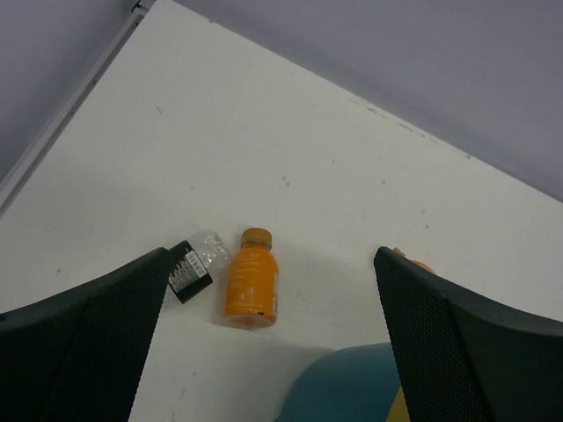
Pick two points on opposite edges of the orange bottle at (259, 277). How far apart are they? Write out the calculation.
Real span ≈ 5.7 cm
Edges: (229, 276), (277, 279)
Apparent span = √((277 − 229)² + (279 − 276)²) = 48 px
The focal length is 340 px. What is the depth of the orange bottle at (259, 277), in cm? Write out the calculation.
Distance = focal length × real span / apparent span = 340 × 5.7 / 48 = 40.4 cm
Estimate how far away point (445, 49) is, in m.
0.563
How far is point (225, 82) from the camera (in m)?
0.555
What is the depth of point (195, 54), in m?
0.554
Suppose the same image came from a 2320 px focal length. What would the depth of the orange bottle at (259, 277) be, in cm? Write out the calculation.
Distance = focal length × real span / apparent span = 2320 × 5.7 / 48 = 275.5 cm
